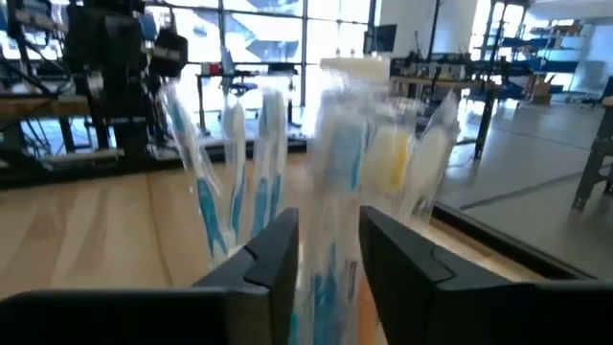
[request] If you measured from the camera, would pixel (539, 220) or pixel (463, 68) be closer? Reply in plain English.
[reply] Looks like pixel (539, 220).
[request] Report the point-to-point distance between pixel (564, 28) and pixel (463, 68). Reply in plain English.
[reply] Estimated: 235 cm.
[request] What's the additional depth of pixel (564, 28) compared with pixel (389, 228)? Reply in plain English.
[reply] Pixel (564, 28) sits 424 cm further back.
